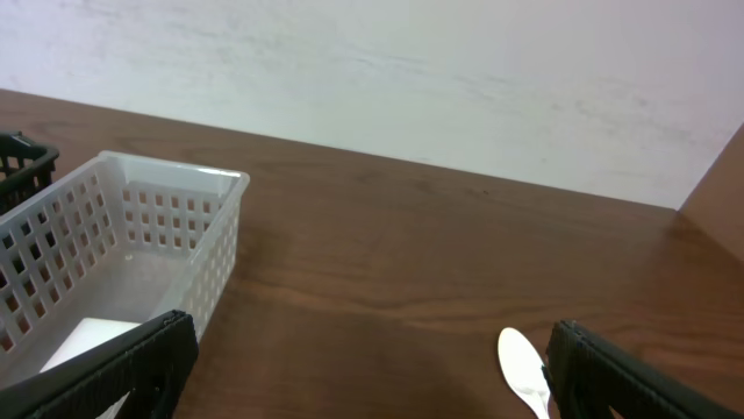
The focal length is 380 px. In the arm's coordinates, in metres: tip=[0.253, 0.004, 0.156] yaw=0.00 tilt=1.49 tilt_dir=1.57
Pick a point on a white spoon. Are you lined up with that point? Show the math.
White spoon: at (520, 361)
Going straight down, the gripper lands: below the image
Gap right in the image ≈ 0.144 m
Gap up in the image ≈ 0.144 m
Image right, in the arm's axes = (cos(yaw), sin(yaw)) = (cos(0.00), sin(0.00)) = (1.000, 0.000)
Image up, in the arm's axes = (-sin(yaw), cos(yaw)) = (0.000, 1.000)
Move = gap right × image right + gap up × image up = 0.144 × (1.000, 0.000) + 0.144 × (0.000, 1.000) = (0.144, 0.144) m
Target = tip + move = (0.253, 0.004) + (0.144, 0.144) = (0.397, 0.148) m
Distance to move = √(0.144² + 0.144²) = 0.204 m
Lined up (within 0.02 m)? 0.204 ≥ 0.02, so no
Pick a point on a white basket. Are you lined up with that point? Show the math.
White basket: at (117, 242)
Going straight down, the gripper lands: below the image
Gap right in the image ≈ -0.211 m
Gap up in the image ≈ 0.208 m
Image right, in the arm's axes = (cos(yaw), sin(yaw)) = (cos(0.00), sin(0.00)) = (1.000, 0.000)
Image up, in the arm's axes = (-sin(yaw), cos(yaw)) = (0.000, 1.000)
Move = gap right × image right + gap up × image up = -0.211 × (1.000, 0.000) + 0.208 × (0.000, 1.000) = (-0.211, 0.208) m
Target = tip + move = (0.253, 0.004) + (-0.211, 0.208) = (0.042, 0.212) m
Distance to move = √((-0.211)² + 0.208²) = 0.296 m
Lined up (within 0.02 m)? 0.296 ≥ 0.02, so no
